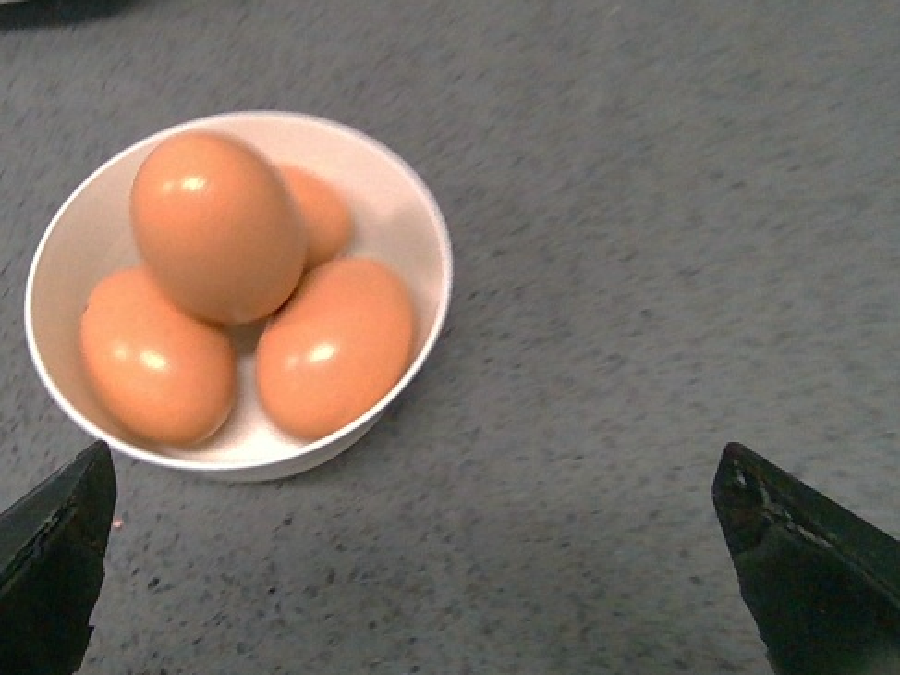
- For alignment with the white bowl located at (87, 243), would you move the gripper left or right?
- Left for the white bowl located at (87, 243).
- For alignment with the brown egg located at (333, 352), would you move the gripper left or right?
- Left for the brown egg located at (333, 352).
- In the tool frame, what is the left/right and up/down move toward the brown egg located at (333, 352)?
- You'd move 1.0cm left and 3.8cm down.
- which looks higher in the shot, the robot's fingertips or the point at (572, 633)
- The robot's fingertips are higher in the shot.
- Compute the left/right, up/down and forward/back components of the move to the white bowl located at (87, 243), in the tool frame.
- Go 8.6cm left, 2.8cm down and 12.6cm forward.
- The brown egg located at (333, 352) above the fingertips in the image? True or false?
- True.
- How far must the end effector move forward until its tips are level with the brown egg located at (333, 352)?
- Around 8.3cm to go.
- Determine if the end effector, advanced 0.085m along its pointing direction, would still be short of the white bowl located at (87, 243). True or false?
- true
